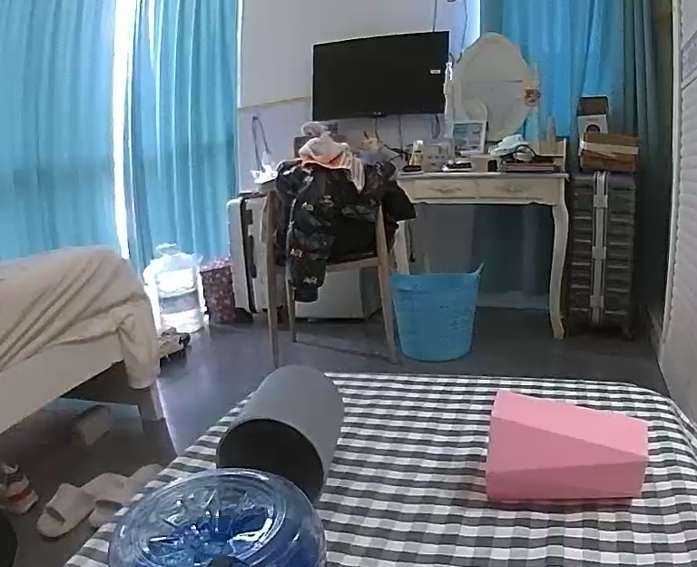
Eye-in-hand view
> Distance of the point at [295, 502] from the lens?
About 16.5cm
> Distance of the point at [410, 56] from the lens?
About 271.8cm
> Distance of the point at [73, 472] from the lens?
About 149.3cm
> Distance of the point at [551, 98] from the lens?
About 250.1cm
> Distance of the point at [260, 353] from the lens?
About 242.9cm
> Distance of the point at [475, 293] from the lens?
About 209.8cm
